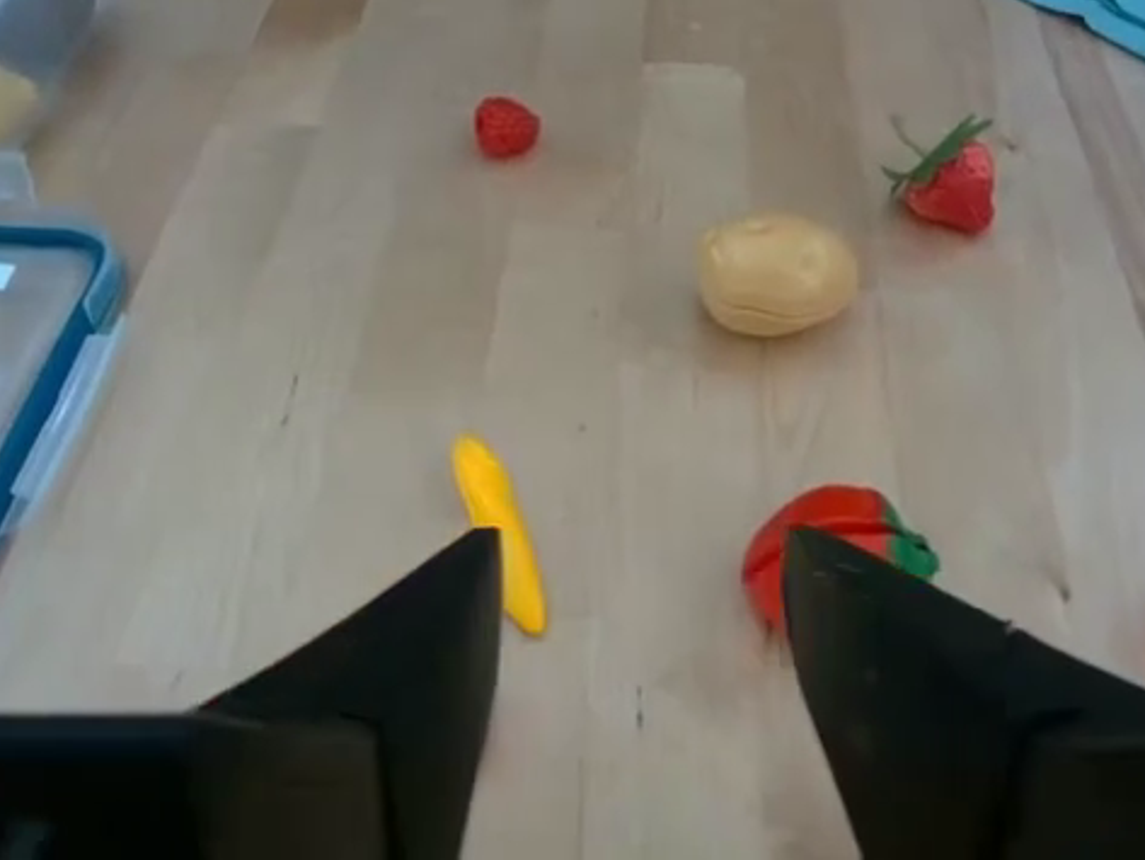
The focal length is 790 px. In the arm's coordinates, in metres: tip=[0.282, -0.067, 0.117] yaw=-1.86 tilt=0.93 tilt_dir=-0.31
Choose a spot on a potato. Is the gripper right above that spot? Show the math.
Potato: at (775, 262)
Spot straight below the gripper: (582, 746)
Offset right in the image ≈ 0.063 m
Offset up in the image ≈ 0.142 m
Image right, in the arm's axes = (cos(yaw), sin(yaw)) = (cos(-1.86), sin(-1.86)) = (-0.285, -0.958)
Image up, in the arm's axes = (-sin(yaw), cos(yaw)) = (0.958, -0.285)
Move = offset right · image right + offset up · image up = 0.063 · (-0.285, -0.958) + 0.142 · (0.958, -0.285) = (0.118, -0.101) m
New position = tip + move = (0.282, -0.067) + (0.118, -0.101) = (0.400, -0.168) m
Distance to move = √(0.118² + (-0.101)²) = 0.155 m
Lined up (within 0.02 m)? 0.155 ≥ 0.02, so no
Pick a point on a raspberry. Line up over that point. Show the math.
Raspberry: at (507, 122)
Spot straight below the gripper: (582, 746)
Offset right in the image ≈ -0.028 m
Offset up in the image ≈ 0.234 m
Image right, in the arm's axes = (cos(yaw), sin(yaw)) = (cos(-1.86), sin(-1.86)) = (-0.285, -0.958)
Image up, in the arm's axes = (-sin(yaw), cos(yaw)) = (0.958, -0.285)
Move = offset right · image right + offset up · image up = -0.028 · (-0.285, -0.958) + 0.234 · (0.958, -0.285) = (0.232, -0.040) m
New position = tip + move = (0.282, -0.067) + (0.232, -0.040) = (0.514, -0.107) m
Distance to move = √(0.232² + (-0.040)²) = 0.235 m
Lined up before the move (within 0.02 m)? 0.235 ≥ 0.02, so no
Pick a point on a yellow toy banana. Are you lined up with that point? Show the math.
Yellow toy banana: at (480, 471)
Spot straight below the gripper: (582, 746)
Offset right in the image ≈ -0.031 m
Offset up in the image ≈ 0.079 m
Image right, in the arm's axes = (cos(yaw), sin(yaw)) = (cos(-1.86), sin(-1.86)) = (-0.285, -0.958)
Image up, in the arm's axes = (-sin(yaw), cos(yaw)) = (0.958, -0.285)
Move = offset right · image right + offset up · image up = -0.031 · (-0.285, -0.958) + 0.079 · (0.958, -0.285) = (0.085, 0.007) m
New position = tip + move = (0.282, -0.067) + (0.085, 0.007) = (0.367, -0.060) m
Distance to move = √(0.085² + 0.007²) = 0.085 m
Lined up (within 0.02 m)? 0.085 ≥ 0.02, so no
